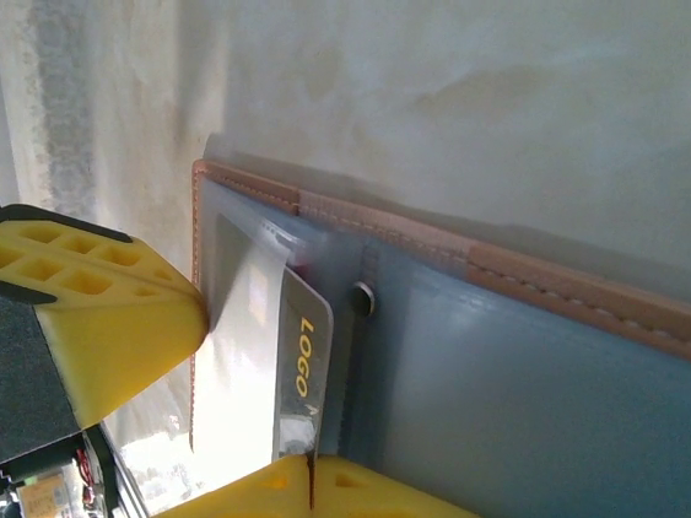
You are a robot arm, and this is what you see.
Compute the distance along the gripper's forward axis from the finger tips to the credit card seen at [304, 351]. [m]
0.010 meters
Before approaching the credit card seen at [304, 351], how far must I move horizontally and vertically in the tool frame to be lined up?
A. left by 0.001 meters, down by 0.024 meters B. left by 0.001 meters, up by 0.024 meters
B. left by 0.001 meters, up by 0.024 meters
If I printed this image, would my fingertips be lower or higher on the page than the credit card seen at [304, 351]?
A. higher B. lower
B. lower
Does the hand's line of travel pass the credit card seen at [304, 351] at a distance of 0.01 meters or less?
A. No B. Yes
A. No
